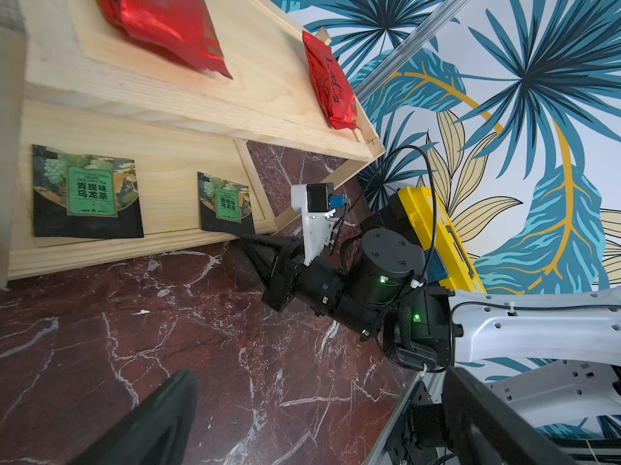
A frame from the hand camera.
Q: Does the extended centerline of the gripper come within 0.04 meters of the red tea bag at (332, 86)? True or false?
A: False
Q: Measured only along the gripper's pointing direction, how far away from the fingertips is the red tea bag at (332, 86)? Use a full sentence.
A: The forward offset of the red tea bag at (332, 86) from the gripper's fingertips along the gripper's axis is 239 millimeters.
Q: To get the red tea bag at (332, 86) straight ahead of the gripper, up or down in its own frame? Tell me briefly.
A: The gripper should go up.
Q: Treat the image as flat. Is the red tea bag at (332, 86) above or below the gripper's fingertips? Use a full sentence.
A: The red tea bag at (332, 86) appears above the gripper's fingertips in the image.
